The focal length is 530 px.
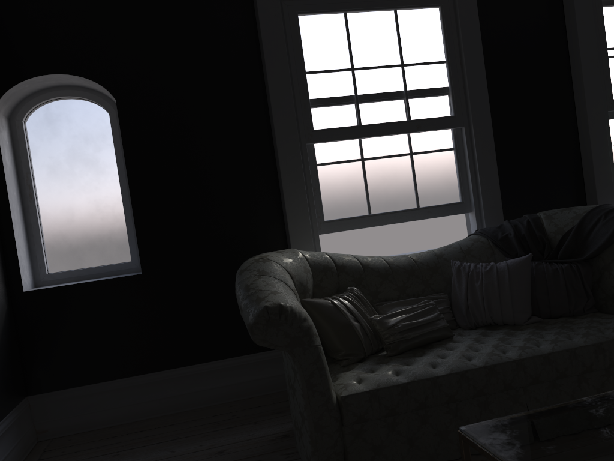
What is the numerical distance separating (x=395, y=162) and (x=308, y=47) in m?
1.15

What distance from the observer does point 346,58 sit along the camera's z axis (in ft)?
13.9

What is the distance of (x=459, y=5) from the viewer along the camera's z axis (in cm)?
438

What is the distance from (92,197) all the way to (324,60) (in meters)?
2.15

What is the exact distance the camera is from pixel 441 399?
2749 millimetres

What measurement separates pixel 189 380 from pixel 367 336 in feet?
5.28

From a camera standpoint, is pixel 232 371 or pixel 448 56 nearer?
pixel 232 371

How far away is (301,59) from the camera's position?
4.14 meters

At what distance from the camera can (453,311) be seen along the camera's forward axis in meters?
3.63

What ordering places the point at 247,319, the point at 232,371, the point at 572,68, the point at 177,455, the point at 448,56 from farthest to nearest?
the point at 572,68, the point at 448,56, the point at 232,371, the point at 177,455, the point at 247,319

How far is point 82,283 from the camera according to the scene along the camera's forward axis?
12.9ft

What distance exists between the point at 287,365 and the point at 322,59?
2512 millimetres

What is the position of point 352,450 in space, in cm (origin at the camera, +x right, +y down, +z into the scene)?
(23, 104, 265)

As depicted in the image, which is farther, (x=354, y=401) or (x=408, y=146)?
(x=408, y=146)

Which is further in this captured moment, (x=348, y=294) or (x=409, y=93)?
(x=409, y=93)

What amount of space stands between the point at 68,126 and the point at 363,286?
2641 mm

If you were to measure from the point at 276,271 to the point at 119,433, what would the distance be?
178 cm

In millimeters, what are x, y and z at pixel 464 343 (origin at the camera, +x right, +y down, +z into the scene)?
(939, 607, 3172)

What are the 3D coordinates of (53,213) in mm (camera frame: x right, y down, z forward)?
(-2000, -218, 4187)

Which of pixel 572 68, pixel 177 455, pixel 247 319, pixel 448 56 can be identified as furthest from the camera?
pixel 572 68

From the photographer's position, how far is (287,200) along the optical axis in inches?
161

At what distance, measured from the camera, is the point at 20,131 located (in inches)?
161

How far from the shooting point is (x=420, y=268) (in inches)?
149
